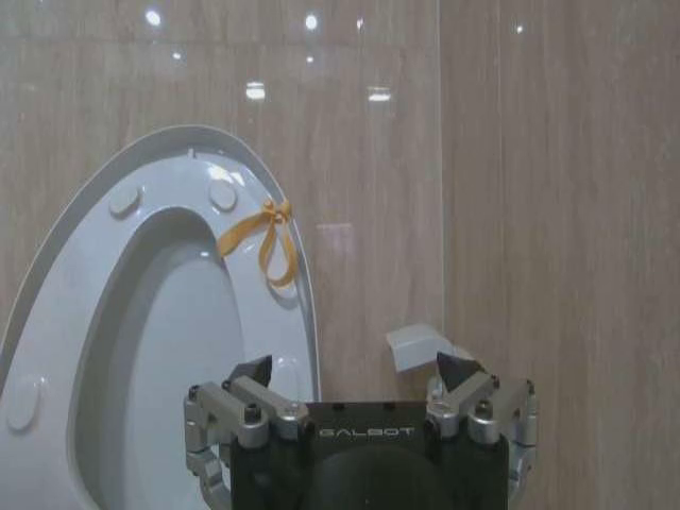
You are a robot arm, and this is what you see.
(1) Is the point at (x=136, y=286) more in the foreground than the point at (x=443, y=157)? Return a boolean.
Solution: True
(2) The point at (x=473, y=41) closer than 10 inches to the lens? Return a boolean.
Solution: False
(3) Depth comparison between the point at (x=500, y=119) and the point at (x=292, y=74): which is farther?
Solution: point at (x=292, y=74)
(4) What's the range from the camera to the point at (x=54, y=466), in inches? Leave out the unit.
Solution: 15.0
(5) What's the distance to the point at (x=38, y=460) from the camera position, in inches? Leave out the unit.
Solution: 14.8
